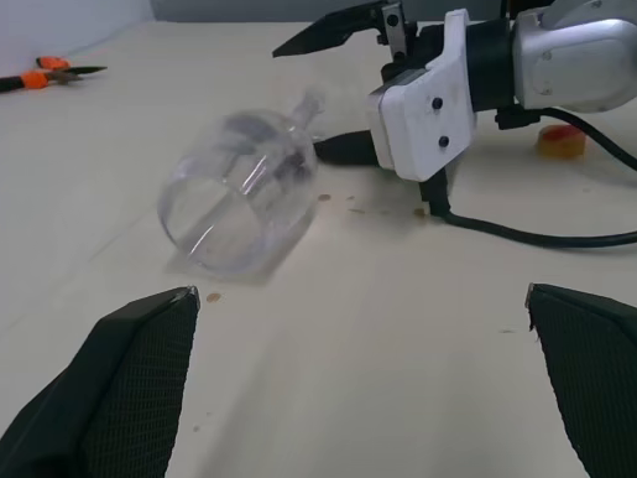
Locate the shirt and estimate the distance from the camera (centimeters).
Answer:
I can't see the shirt here.
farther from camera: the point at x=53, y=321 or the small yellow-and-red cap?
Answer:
the small yellow-and-red cap
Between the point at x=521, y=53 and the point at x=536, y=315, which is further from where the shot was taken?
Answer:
The point at x=521, y=53, by depth.
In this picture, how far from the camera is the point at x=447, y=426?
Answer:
About 18.4 centimeters.
